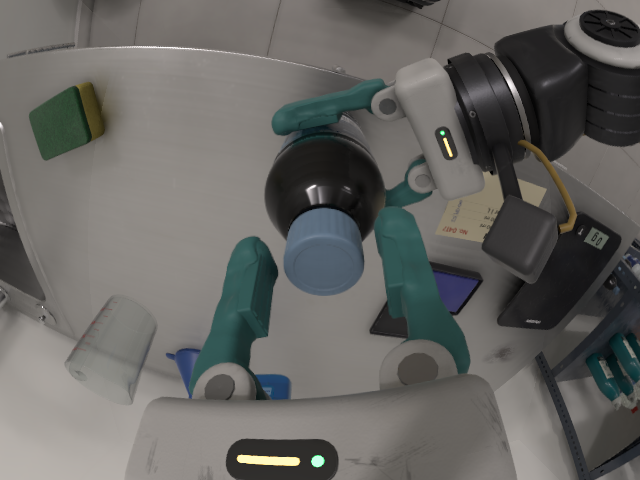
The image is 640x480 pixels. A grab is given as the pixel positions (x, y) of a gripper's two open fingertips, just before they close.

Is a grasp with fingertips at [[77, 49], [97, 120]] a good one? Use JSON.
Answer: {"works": false, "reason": "finger_hits_object"}

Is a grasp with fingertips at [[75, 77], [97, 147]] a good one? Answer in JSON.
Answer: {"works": true}

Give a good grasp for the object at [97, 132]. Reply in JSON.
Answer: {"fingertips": [[60, 85], [80, 154]]}

